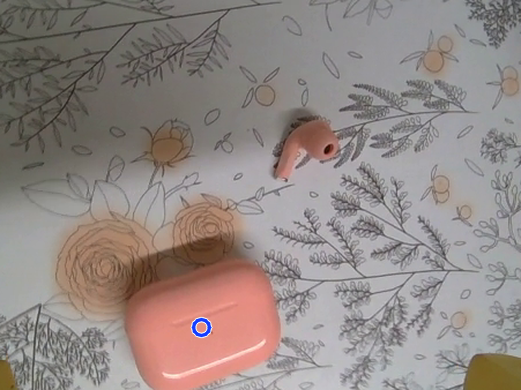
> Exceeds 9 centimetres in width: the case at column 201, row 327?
no
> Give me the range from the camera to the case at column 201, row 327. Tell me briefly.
I'd say 17.0 centimetres.
